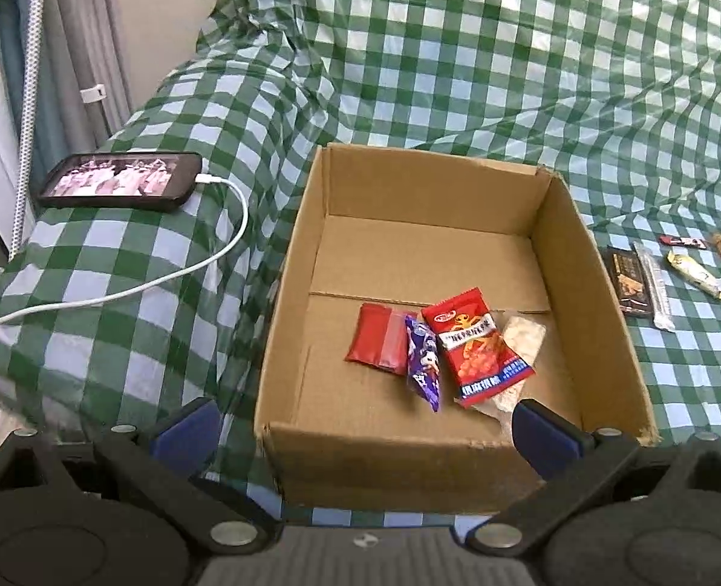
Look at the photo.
Say which is more distant from the camera: pixel x=502, y=446 or pixel x=274, y=53.
pixel x=274, y=53
Given 300 mm, is the red printed snack bag near x=475, y=345 nearer the camera than that? Return a boolean.
false
I'd like the distance from the camera to the yellow bar near x=695, y=273.
approx. 529 mm
